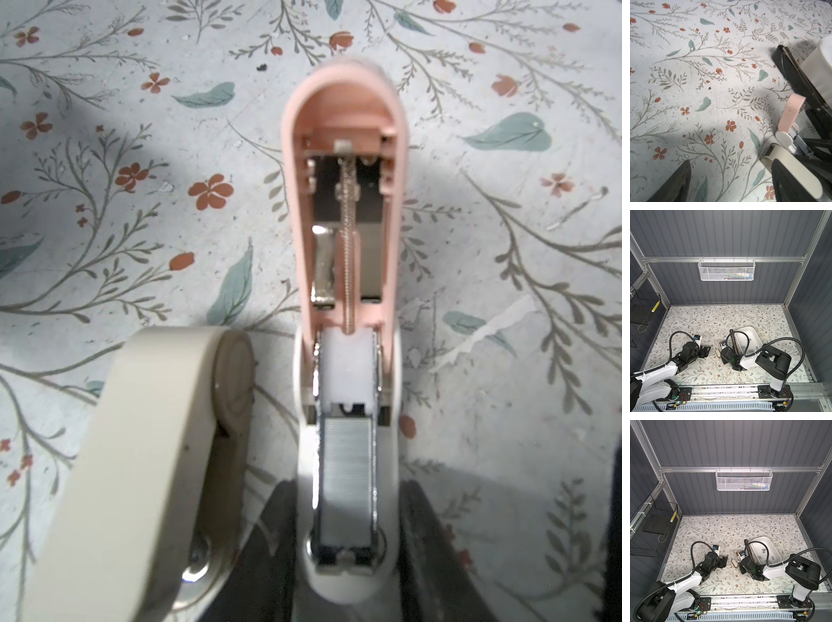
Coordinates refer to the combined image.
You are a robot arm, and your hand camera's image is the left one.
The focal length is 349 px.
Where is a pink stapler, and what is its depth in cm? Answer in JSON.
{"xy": [339, 101], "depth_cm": 6.0}
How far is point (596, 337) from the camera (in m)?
0.110
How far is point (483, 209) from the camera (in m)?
0.128
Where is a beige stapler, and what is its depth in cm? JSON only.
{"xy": [170, 430], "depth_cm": 7.4}
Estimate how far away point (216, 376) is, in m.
0.086
